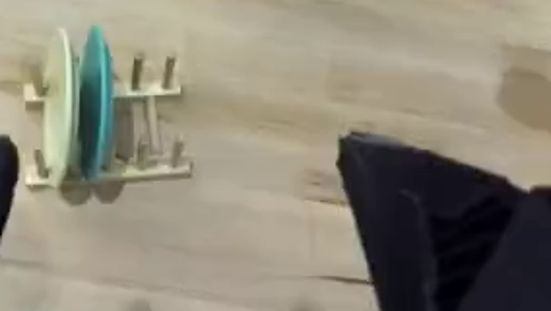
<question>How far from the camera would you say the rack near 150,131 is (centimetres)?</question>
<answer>56.5 cm</answer>
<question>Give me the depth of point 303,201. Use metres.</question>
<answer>0.583 m</answer>
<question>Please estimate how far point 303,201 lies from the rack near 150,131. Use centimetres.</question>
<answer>13.5 cm</answer>
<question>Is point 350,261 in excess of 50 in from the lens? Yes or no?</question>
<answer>no</answer>
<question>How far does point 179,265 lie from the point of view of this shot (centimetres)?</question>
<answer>54.1 cm</answer>
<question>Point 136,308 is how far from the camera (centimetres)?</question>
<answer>52.3 cm</answer>
